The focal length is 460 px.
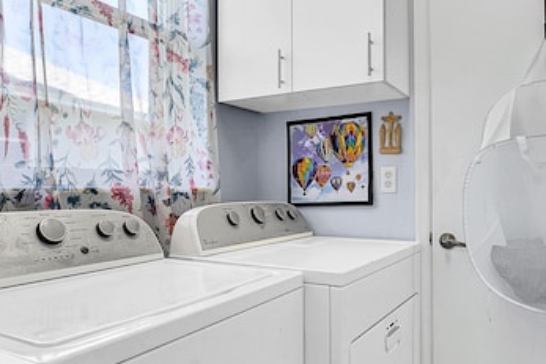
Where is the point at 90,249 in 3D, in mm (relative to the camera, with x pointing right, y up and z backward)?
(-543, -205, -1454)

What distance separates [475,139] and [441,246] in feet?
1.66

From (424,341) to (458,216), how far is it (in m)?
0.59

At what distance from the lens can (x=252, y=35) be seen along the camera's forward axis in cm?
215

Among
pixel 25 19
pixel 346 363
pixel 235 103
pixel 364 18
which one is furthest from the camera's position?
pixel 235 103

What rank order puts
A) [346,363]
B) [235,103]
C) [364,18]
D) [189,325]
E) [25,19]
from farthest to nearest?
[235,103] → [364,18] → [25,19] → [346,363] → [189,325]

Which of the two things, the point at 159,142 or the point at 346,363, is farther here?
the point at 159,142

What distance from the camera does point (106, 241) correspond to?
151 cm

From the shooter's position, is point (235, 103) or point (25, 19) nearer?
point (25, 19)

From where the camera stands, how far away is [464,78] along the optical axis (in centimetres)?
197

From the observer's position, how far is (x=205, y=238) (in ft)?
5.64

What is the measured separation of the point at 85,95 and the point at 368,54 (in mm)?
1071

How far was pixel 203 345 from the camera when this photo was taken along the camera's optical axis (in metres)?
0.95

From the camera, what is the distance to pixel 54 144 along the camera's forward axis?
63.4 inches

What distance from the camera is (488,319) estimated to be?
6.25 ft

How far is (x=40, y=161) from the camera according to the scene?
1573mm

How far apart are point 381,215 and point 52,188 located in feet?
4.55

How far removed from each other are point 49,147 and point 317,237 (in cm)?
126

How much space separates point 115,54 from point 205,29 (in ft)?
1.72

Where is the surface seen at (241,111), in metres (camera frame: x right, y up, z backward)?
(-0.16, 0.38, -2.47)

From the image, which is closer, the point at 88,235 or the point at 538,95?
the point at 88,235

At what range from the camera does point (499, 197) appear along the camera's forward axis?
5.07ft

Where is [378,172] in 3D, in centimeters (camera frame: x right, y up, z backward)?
(52, 5, -220)
